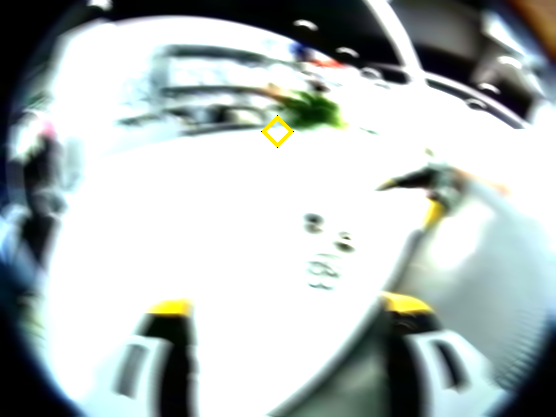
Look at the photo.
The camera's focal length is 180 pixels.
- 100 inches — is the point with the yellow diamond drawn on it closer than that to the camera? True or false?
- True.
